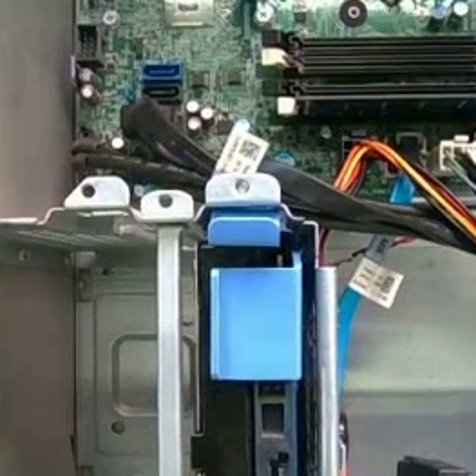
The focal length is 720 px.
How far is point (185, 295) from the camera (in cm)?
17.4
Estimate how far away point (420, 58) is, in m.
0.298
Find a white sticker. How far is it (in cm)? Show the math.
Location: (371, 279)
Endpoints: (355, 271), (397, 292)
Size in pixels = √((397 − 355)² + (292 − 271)²) = 47 px
True size ≈ 1.8 cm
Distance from the camera = focal length × true size / size in pixels = 720 × 1.8 / 47 = 27.6 cm
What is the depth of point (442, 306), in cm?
32.3
